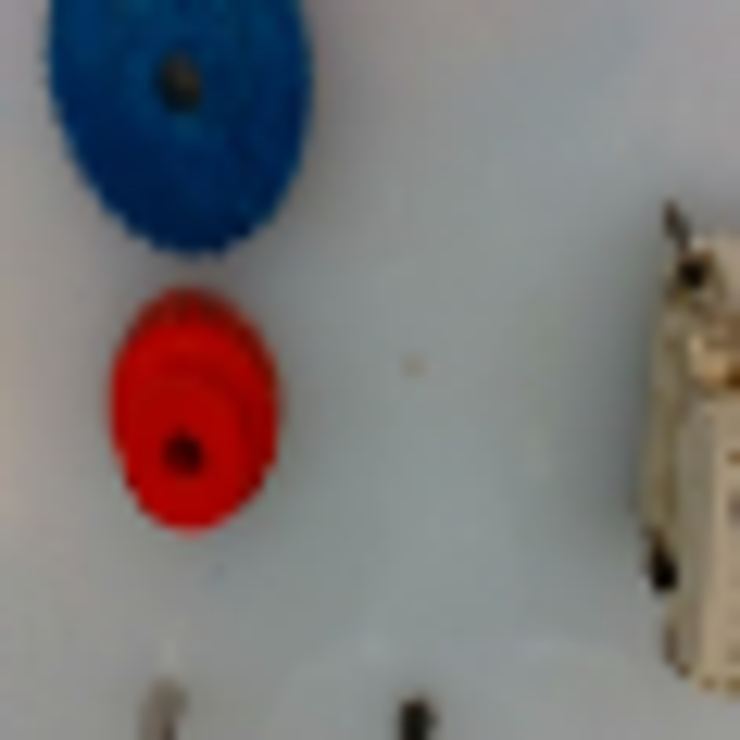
Compute the depth of the surface at (x=206, y=344) in camera coordinates. Roughly is fine. Depth: 270 mm.
What's the range from the camera to the surface at (x=545, y=420)? Roughly is fine. Roughly 288 mm.
Estimate the real-world distance between the surface at (x=319, y=470) and the surface at (x=545, y=420). Roughly is fine. Around 72 mm, point to point.
What is the distance between the surface at (x=445, y=181) and the surface at (x=144, y=282), measured point to point? Roughly is fine. Around 96 mm, point to point.
the depth at the surface at (x=445, y=181)? Roughly is fine. Roughly 268 mm from the viewpoint.
What's the distance between the surface at (x=382, y=269) and the surface at (x=206, y=344)? Roughly is fine. They're about 55 mm apart.
Find the depth of the surface at (x=382, y=269). Roughly is fine. The camera is 277 mm from the surface at (x=382, y=269).
How far away from the viewer does the surface at (x=319, y=470) sit? Roughly is fine. That's 296 mm.
